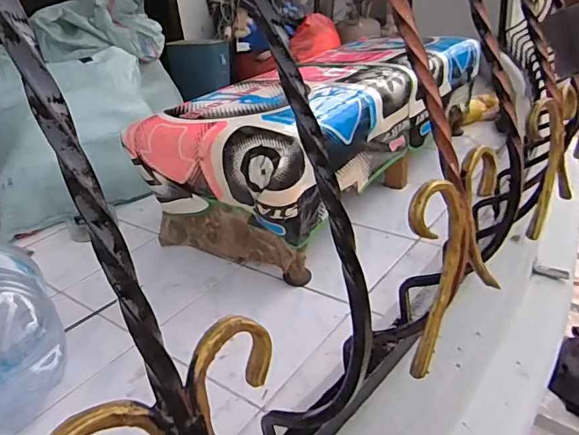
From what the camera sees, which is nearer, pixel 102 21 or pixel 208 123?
pixel 208 123

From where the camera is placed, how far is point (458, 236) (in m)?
0.391

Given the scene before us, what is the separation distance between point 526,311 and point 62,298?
968 millimetres

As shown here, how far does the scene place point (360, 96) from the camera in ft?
3.627

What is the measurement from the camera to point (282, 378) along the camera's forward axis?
2.739 feet

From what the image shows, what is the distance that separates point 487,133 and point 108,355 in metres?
1.496

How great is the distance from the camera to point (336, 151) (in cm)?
100.8

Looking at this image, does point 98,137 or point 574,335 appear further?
point 574,335

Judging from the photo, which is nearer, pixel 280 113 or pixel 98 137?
pixel 280 113

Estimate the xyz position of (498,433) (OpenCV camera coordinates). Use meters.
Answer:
(0.303, 0.313, 0.731)

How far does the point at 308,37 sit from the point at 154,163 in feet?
4.449

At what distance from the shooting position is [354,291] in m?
0.312

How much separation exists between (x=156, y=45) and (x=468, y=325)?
1.549 meters

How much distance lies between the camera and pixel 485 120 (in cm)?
184.4

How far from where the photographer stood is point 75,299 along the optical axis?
1072 millimetres

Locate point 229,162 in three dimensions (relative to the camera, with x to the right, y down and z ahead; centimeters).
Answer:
(-11.3, -10.4, 89.9)

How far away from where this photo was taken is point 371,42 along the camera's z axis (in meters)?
1.707

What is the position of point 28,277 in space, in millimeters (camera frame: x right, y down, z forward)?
(-451, 103, 820)

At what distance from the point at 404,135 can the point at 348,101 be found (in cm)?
30.2

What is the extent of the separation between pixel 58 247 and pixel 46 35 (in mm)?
786

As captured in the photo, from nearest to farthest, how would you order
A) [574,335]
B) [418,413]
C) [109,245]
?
[109,245], [418,413], [574,335]

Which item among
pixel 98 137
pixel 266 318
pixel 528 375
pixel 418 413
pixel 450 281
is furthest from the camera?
pixel 98 137

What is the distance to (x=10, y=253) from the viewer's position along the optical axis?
33.89 inches
